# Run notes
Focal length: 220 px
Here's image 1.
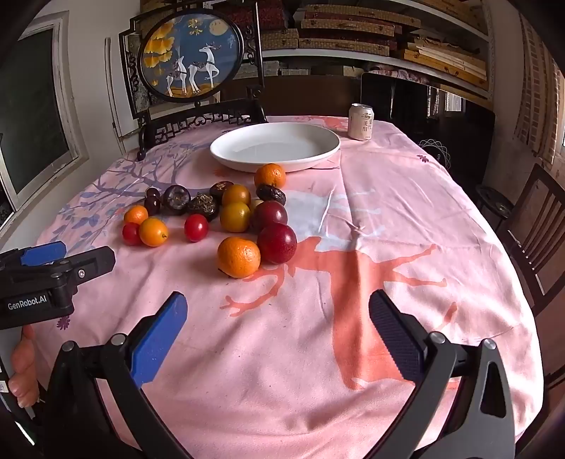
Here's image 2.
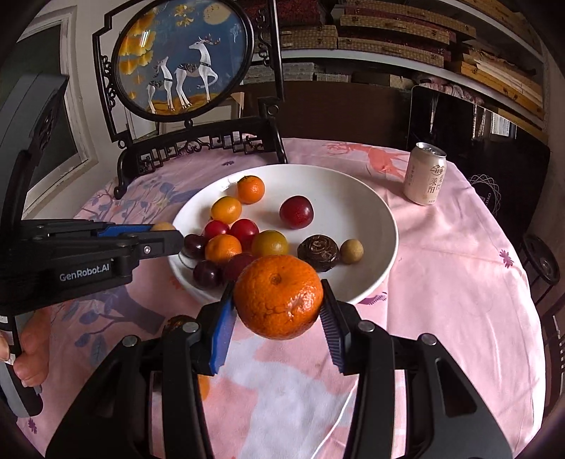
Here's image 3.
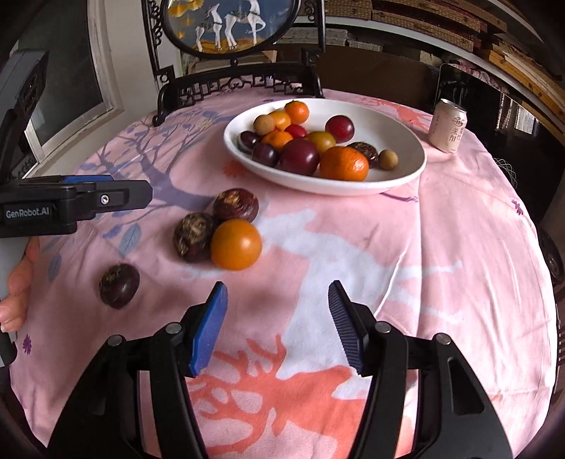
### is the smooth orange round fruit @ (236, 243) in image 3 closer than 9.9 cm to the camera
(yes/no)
no

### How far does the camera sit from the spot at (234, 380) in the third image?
10.6 cm

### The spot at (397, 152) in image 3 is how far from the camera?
24.2 cm

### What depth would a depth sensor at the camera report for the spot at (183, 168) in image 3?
24.9 cm

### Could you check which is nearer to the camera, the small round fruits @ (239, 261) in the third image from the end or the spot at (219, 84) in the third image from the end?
the small round fruits @ (239, 261) in the third image from the end

